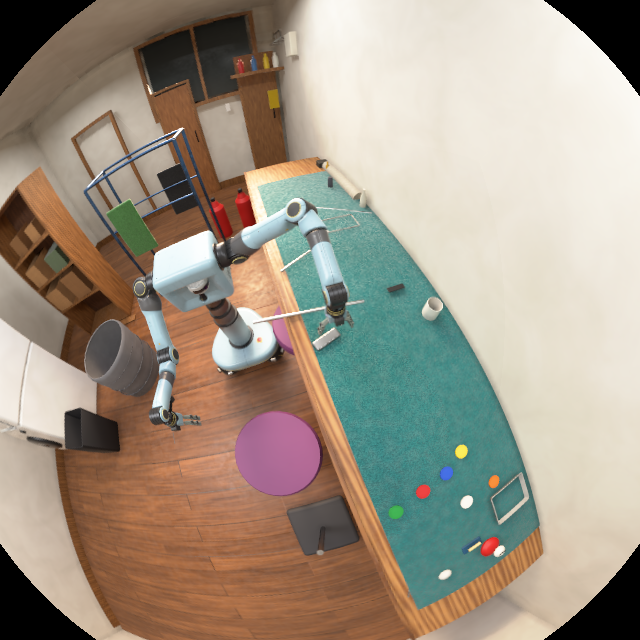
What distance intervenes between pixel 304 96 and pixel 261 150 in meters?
1.508

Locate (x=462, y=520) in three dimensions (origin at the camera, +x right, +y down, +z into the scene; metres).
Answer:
(0.591, 0.831, 0.591)

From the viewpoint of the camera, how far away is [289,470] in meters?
0.935

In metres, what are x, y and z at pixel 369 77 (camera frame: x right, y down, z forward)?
(0.280, -1.370, 0.798)

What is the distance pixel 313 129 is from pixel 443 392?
258.7cm

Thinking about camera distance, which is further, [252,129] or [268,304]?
[252,129]

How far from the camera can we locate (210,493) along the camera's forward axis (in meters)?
1.272

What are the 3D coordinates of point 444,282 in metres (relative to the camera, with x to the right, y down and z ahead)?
(0.627, -0.189, 1.061)

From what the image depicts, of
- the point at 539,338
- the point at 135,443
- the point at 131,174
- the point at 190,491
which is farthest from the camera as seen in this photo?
the point at 131,174

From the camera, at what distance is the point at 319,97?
4.703 feet

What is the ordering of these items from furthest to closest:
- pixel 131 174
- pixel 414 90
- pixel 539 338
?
pixel 131 174, pixel 414 90, pixel 539 338

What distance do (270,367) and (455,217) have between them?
1574 millimetres

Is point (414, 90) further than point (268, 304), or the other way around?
point (268, 304)

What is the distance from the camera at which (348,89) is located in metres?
1.030

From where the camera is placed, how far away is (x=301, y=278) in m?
1.228

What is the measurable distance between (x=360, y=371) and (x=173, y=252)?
0.956m

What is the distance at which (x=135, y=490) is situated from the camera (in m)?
1.199

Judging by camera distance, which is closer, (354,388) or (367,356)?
(354,388)

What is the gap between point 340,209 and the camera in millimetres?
1535

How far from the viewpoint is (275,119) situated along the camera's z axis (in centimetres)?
258.0

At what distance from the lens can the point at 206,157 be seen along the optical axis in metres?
2.711

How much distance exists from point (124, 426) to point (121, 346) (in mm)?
871

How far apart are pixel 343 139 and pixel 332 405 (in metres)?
1.834
